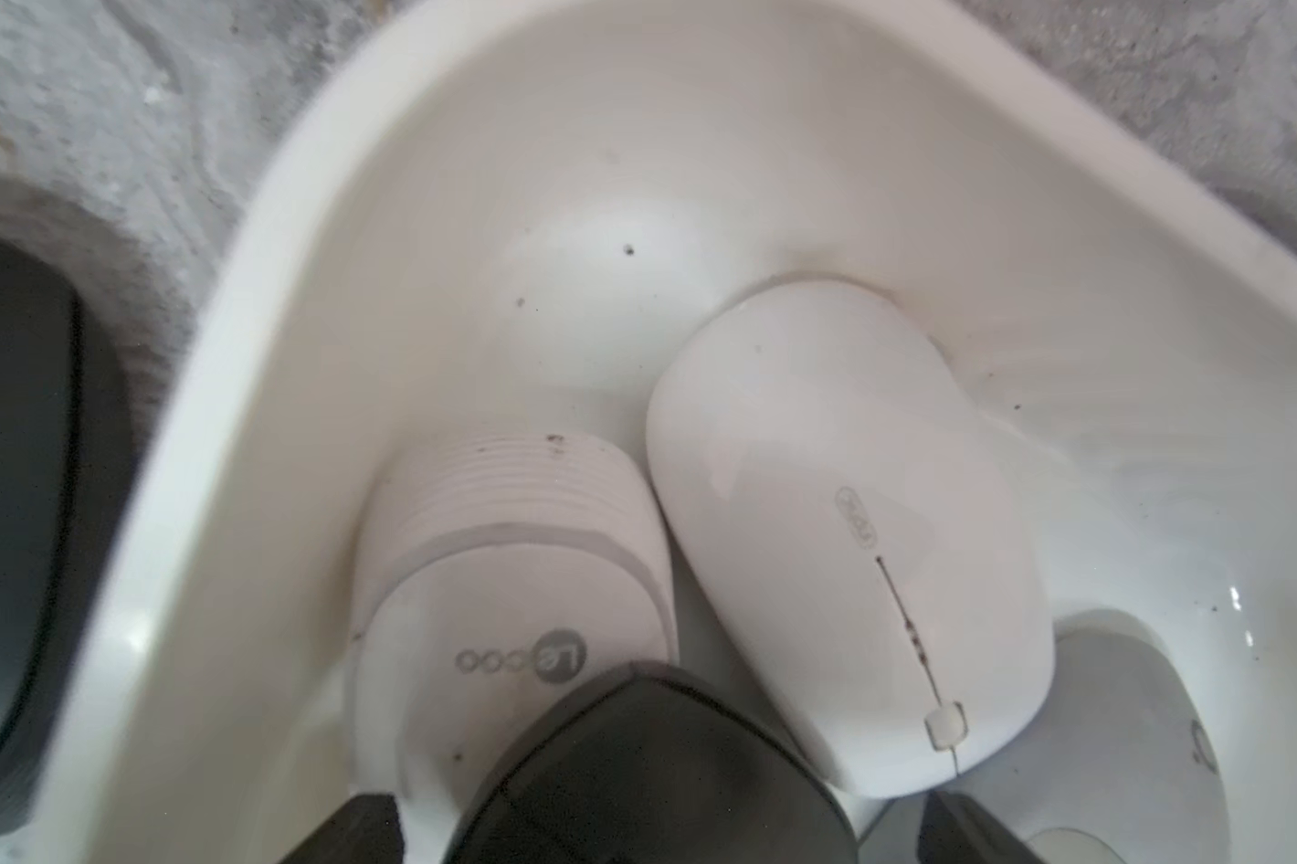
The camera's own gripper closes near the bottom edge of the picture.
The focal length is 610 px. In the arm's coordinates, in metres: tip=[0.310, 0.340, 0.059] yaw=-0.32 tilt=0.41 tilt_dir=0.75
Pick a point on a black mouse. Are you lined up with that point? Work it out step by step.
Black mouse: pixel (641, 838)
Going straight down, the gripper lands at: (669, 825)
Offset right in the image: about -0.005 m
Offset up in the image: about 0.003 m
Image right, in the arm's axes = (cos(yaw), sin(yaw)) = (cos(-0.32), sin(-0.32)) = (0.949, -0.315)
Image up, in the arm's axes = (-sin(yaw), cos(yaw)) = (0.315, 0.949)
Move = offset right * image right + offset up * image up = -0.005 * (0.949, -0.315) + 0.003 * (0.315, 0.949) = (-0.004, 0.004) m
New position = tip + move = (0.310, 0.340) + (-0.004, 0.004) = (0.306, 0.344) m
Length of the move = sqrt((-0.004)^2 + 0.004^2) = 0.006 m
Lined up (within 0.02 m)? 0.006 < 0.02, so yes
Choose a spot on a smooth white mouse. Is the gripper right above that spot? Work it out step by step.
Smooth white mouse: pixel (848, 523)
Going straight down, the gripper lands at: (669, 825)
Offset right in the image: about 0.037 m
Offset up in the image: about 0.041 m
Image right, in the arm's axes = (cos(yaw), sin(yaw)) = (cos(-0.32), sin(-0.32)) = (0.949, -0.315)
Image up, in the arm's axes = (-sin(yaw), cos(yaw)) = (0.315, 0.949)
Move = offset right * image right + offset up * image up = 0.037 * (0.949, -0.315) + 0.041 * (0.315, 0.949) = (0.048, 0.027) m
New position = tip + move = (0.310, 0.340) + (0.048, 0.027) = (0.358, 0.367) m
Length of the move = sqrt(0.048^2 + 0.027^2) = 0.055 m
Lined up (within 0.02 m)? 0.055 >= 0.02, so no
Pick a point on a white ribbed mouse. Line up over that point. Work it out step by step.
White ribbed mouse: pixel (507, 580)
Going straight down, the gripper lands at: (669, 825)
Offset right in the image: about -0.024 m
Offset up in the image: about 0.035 m
Image right, in the arm's axes = (cos(yaw), sin(yaw)) = (cos(-0.32), sin(-0.32)) = (0.949, -0.315)
Image up, in the arm's axes = (-sin(yaw), cos(yaw)) = (0.315, 0.949)
Move = offset right * image right + offset up * image up = -0.024 * (0.949, -0.315) + 0.035 * (0.315, 0.949) = (-0.012, 0.041) m
New position = tip + move = (0.310, 0.340) + (-0.012, 0.041) = (0.298, 0.381) m
Length of the move = sqrt((-0.012)^2 + 0.041^2) = 0.043 m
Lined up to begin with (within 0.02 m)? 0.043 >= 0.02, so no
